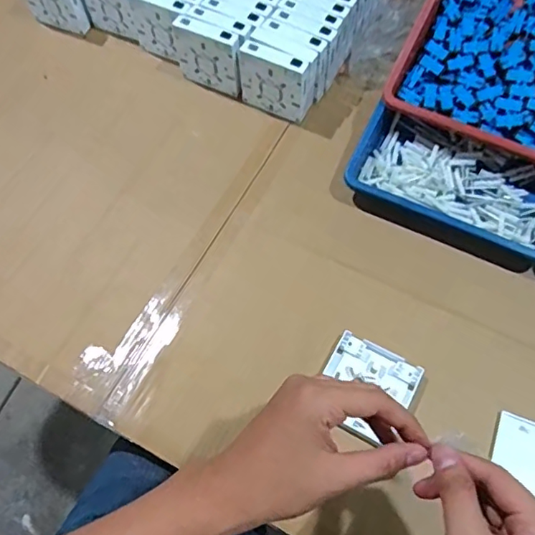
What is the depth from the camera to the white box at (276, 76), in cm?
66.9
